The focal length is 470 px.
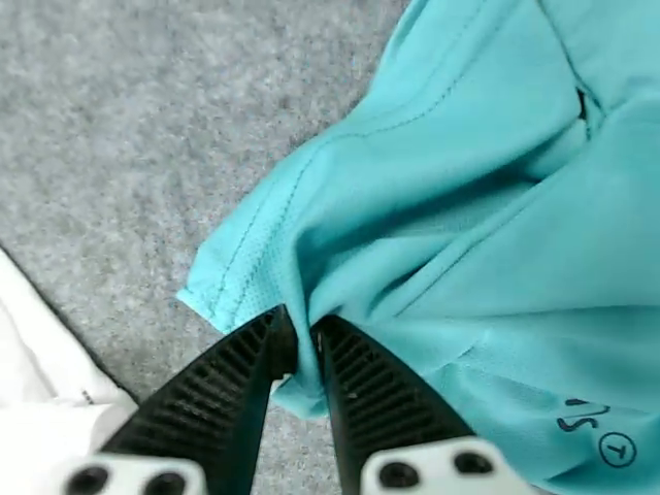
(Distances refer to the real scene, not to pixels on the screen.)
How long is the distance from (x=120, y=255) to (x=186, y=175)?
3.8 centimetres

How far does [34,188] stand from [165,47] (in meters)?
0.066

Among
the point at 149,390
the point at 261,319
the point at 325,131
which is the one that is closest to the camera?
the point at 261,319

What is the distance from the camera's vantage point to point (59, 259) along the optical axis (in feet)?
0.545

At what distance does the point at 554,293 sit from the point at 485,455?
0.231ft

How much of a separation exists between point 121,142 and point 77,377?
87 millimetres

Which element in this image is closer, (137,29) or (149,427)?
(149,427)

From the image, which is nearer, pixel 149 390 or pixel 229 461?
pixel 229 461

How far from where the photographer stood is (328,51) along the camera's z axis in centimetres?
14.5

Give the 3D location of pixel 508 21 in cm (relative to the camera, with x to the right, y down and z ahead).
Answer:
(5.3, -6.2, 13.2)

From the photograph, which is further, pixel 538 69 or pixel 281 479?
pixel 281 479

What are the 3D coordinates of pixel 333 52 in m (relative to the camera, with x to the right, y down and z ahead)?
(0.005, -0.058, 0.145)

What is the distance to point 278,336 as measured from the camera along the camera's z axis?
4.59 inches

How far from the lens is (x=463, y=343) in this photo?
0.132 meters

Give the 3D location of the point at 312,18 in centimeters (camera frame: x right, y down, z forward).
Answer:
(-0.2, -6.8, 14.3)

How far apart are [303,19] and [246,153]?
0.044 meters

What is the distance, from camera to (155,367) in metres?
0.174

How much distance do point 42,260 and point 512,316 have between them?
156 mm

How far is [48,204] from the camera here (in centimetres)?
16.1

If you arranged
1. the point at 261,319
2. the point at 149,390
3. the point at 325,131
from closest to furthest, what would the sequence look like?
the point at 261,319 < the point at 325,131 < the point at 149,390

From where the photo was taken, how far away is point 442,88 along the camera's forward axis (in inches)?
5.24

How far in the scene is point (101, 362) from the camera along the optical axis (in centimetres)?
17.5

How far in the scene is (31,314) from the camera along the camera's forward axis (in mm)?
169
